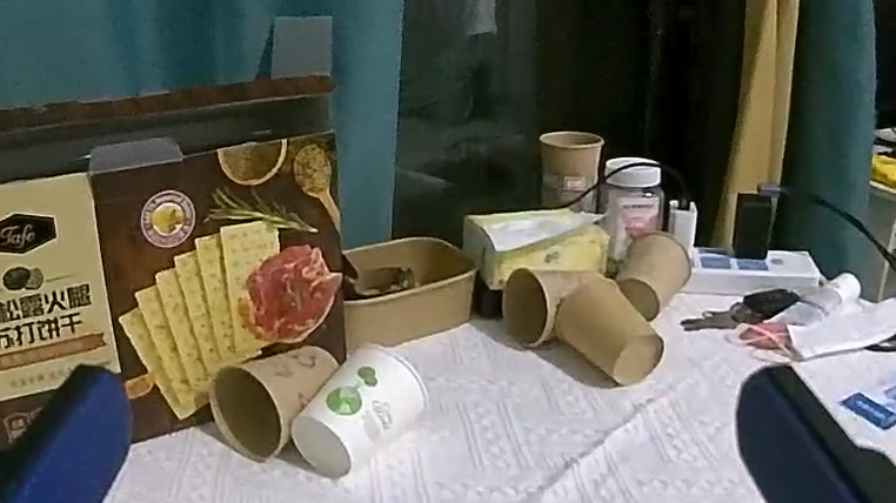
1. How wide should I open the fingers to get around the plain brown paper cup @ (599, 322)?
60 millimetres
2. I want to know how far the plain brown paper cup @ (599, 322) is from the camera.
597 millimetres
